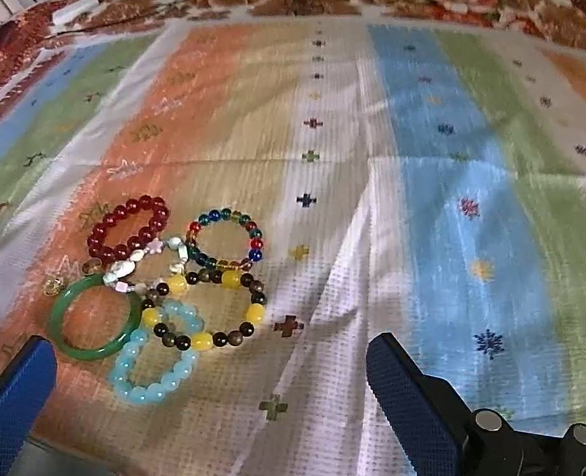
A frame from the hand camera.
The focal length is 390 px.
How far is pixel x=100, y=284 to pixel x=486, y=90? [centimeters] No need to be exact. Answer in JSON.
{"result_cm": 50}

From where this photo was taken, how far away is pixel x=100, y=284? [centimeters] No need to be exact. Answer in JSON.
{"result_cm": 28}

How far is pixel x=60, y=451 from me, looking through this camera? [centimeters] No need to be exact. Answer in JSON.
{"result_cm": 13}

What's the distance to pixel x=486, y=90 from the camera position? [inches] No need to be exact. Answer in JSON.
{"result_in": 18}

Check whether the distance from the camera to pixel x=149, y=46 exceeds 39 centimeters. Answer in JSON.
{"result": true}

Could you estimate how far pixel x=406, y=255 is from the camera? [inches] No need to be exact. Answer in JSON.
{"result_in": 11}

